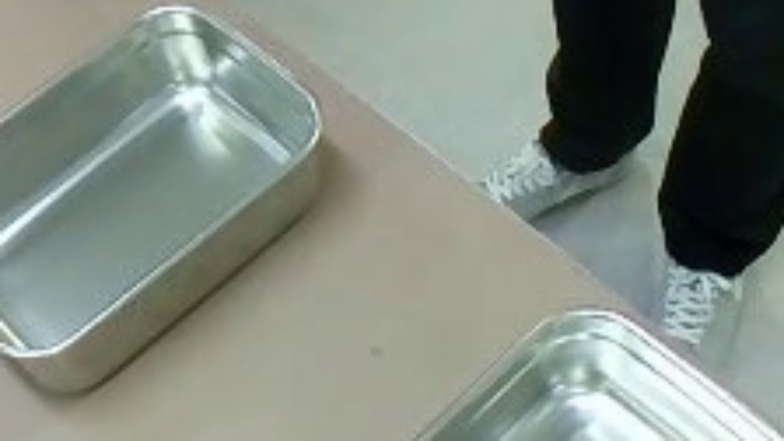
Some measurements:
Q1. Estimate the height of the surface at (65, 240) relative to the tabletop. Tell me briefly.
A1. Its height is 0.0 cm.

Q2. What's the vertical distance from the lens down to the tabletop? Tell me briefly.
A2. The camera is at 49.9 cm.

